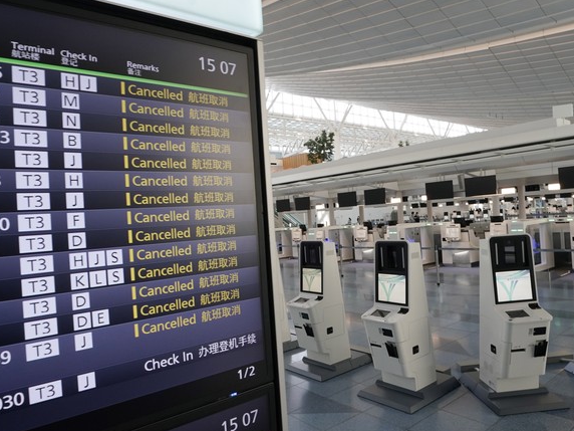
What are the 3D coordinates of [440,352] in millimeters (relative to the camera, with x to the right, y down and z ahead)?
(2186, 1946, 6075)

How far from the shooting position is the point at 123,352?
43.1 inches

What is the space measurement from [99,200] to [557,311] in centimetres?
865

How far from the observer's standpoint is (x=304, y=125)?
4474 cm

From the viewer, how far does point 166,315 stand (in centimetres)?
116

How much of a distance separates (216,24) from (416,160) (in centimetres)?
1237

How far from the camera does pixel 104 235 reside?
110 cm

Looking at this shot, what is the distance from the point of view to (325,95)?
31019 mm

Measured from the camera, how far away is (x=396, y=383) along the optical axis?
15.6 feet

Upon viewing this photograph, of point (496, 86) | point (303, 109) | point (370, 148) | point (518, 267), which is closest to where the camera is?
point (518, 267)

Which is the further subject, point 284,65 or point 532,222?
point 284,65

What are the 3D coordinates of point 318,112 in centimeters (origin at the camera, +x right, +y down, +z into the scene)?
(318, -1001, 4307)

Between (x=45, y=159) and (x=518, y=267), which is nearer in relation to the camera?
(x=45, y=159)

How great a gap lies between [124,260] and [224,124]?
0.46m

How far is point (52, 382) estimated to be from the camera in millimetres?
996

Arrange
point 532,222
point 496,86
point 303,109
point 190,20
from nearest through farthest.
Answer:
point 190,20, point 532,222, point 496,86, point 303,109

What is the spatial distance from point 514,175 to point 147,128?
57.3ft

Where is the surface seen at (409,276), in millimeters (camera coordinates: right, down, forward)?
(1348, 669, 4705)

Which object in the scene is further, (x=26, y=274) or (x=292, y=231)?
(x=292, y=231)

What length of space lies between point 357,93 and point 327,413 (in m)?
25.9

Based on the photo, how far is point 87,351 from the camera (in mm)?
1049

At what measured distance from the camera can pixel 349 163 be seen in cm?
1507

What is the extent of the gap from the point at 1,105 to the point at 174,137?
1.23ft
